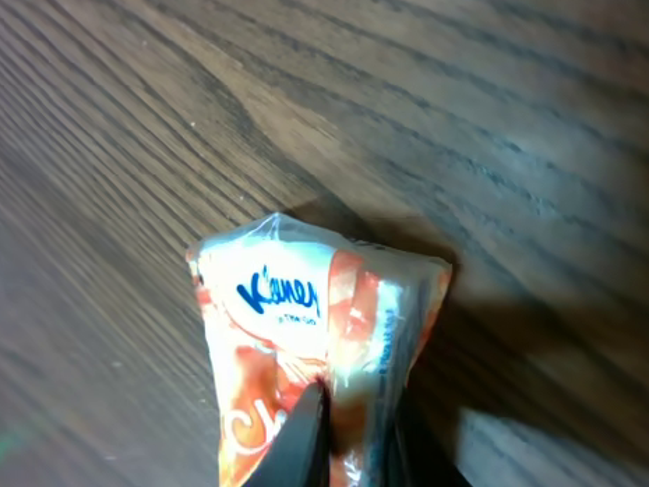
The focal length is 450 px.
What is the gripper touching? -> An orange and white plastic-wrapped packet
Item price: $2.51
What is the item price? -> The item price is $2.51.
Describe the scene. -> A shiny plastic-wrapped packet in orange, red and white, with dark blue lettering on a white patch, is seen above a wood-grain surface. Dark gripper fingers are at the bottom of the view, against the packet. The surface is brown-grey with dark grain lines, and there is a blurry green glow at the left edge.
distance from camera to point (337, 385)? A rough figure will do. -> 9 cm
camera to the packet seen at (321, 324) distance pls
A rough figure will do. -> 9 cm
Does point (97, 469) lie beyond 12 cm of the camera? -> Yes
